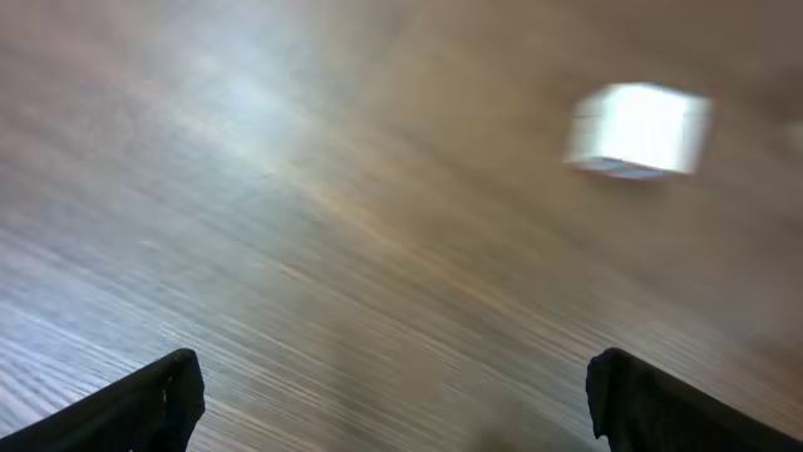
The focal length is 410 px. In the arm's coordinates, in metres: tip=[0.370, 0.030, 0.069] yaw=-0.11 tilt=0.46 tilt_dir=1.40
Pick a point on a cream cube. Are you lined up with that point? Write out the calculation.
Cream cube: pixel (643, 121)
Where the gripper would land: (394, 304)
Offset right in the image ≈ 0.092 m
Offset up in the image ≈ 0.076 m
Image right, in the arm's axes = (cos(yaw), sin(yaw)) = (cos(-0.11), sin(-0.11)) = (0.994, -0.110)
Image up, in the arm's axes = (-sin(yaw), cos(yaw)) = (0.110, 0.994)
Move = offset right · image right + offset up · image up = 0.092 · (0.994, -0.110) + 0.076 · (0.110, 0.994) = (0.100, 0.065) m
New position = tip + move = (0.370, 0.030) + (0.100, 0.065) = (0.470, 0.095) m
Length of the move = √(0.100² + 0.065²) = 0.119 m
Lined up (within 0.02 m)? 0.119 ≥ 0.02, so no
